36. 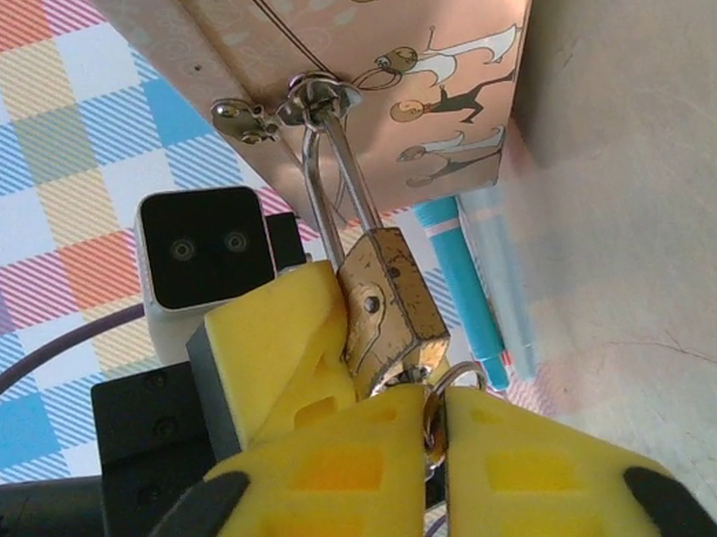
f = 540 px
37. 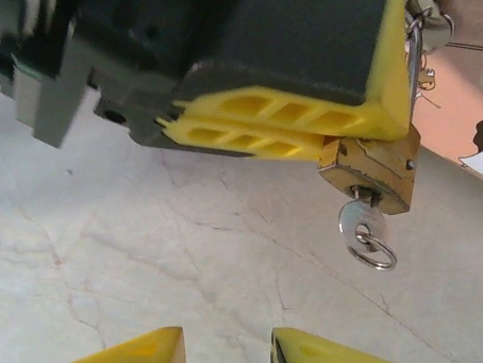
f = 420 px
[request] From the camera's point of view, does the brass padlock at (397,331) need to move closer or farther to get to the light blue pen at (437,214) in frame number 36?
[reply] farther
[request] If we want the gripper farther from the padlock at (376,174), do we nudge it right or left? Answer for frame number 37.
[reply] left
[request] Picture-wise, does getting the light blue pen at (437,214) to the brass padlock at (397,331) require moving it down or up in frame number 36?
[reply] down
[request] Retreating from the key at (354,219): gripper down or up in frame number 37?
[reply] down
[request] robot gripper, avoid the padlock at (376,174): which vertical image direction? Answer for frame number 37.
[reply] down
